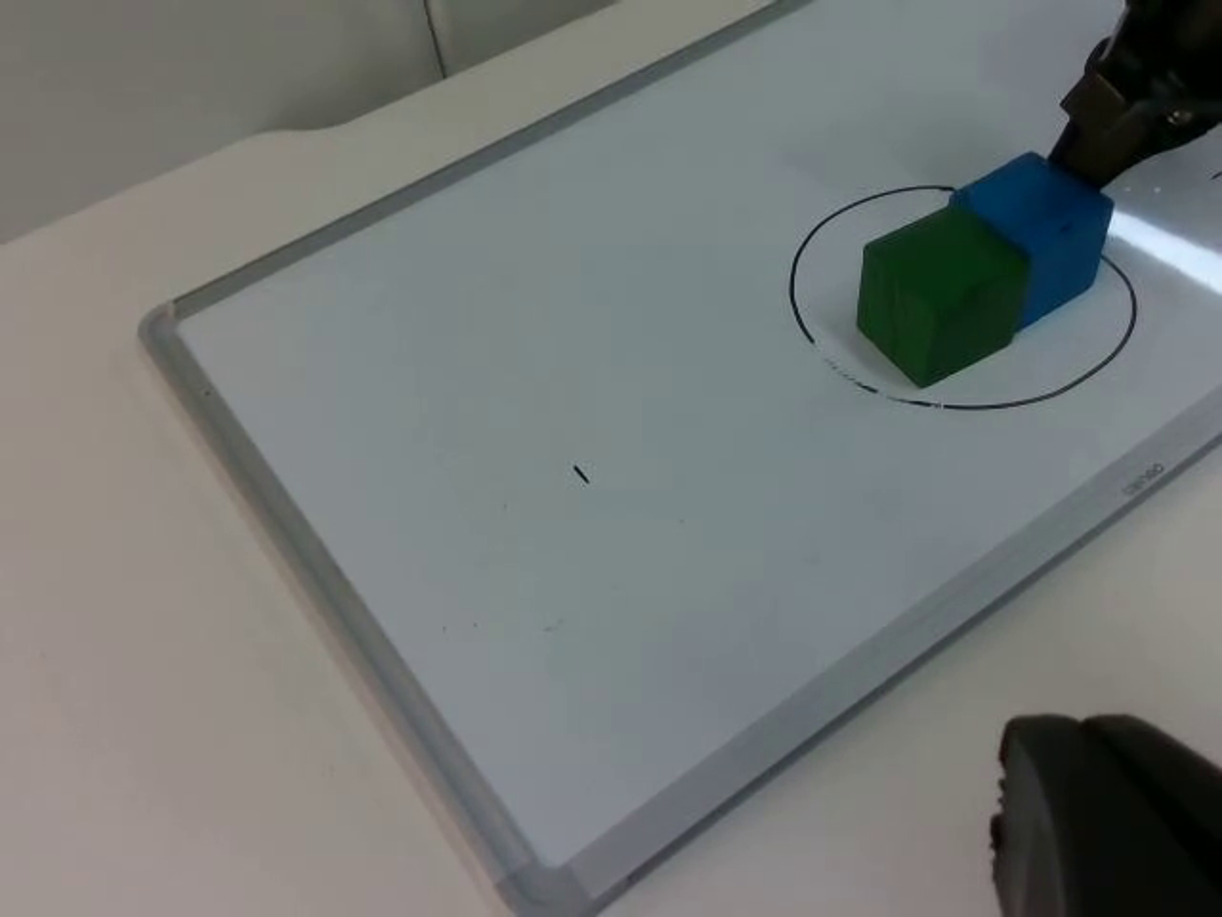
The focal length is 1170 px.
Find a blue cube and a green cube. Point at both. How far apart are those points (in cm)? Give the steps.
Blue cube: at (1051, 214), depth: about 50.3 cm
Green cube: at (944, 281), depth: about 48.6 cm
Gap in the image plane: about 5.8 cm
Depth gap = 50.3 - 48.6 = 1.7 cm
Distance = sqrt(gap in the image plane^2 + depth gap^2) = sqrt(5.8^2 + 1.7^2) = 6.0 cm
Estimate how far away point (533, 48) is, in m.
0.75
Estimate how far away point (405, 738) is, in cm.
43.4
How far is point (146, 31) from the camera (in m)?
0.65
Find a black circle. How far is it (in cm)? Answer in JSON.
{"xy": [913, 402], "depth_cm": 51.2}
